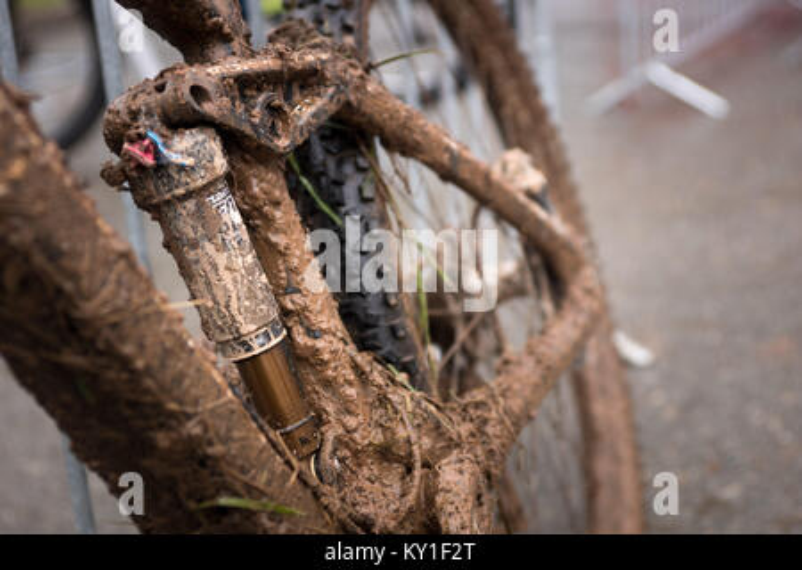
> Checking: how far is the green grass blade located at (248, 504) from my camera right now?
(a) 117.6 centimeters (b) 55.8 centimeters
b
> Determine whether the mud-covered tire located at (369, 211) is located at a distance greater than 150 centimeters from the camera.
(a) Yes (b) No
b
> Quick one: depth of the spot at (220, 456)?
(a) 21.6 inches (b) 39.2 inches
a
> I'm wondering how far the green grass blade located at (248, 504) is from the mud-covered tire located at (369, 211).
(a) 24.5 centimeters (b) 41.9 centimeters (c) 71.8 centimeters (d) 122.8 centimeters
a
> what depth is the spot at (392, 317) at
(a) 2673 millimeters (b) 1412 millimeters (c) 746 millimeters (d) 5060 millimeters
c
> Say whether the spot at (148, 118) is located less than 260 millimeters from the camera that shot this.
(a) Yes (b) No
b
